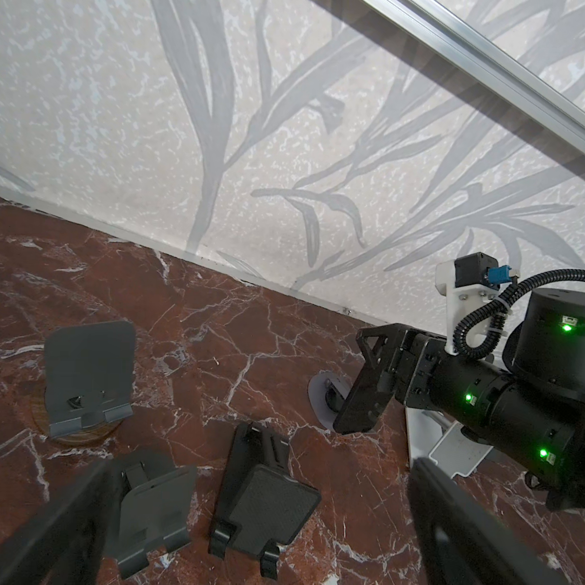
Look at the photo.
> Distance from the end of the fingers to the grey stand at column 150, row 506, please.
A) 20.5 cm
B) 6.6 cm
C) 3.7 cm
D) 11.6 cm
A) 20.5 cm
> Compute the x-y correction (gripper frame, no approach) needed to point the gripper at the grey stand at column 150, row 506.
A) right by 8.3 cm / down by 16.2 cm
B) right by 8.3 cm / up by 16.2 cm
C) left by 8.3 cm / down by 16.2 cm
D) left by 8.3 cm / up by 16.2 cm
C) left by 8.3 cm / down by 16.2 cm
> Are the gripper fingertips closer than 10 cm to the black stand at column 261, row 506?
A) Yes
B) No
B) No
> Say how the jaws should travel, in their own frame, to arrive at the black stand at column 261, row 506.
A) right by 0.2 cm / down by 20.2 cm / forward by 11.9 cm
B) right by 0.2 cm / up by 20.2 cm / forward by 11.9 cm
A) right by 0.2 cm / down by 20.2 cm / forward by 11.9 cm
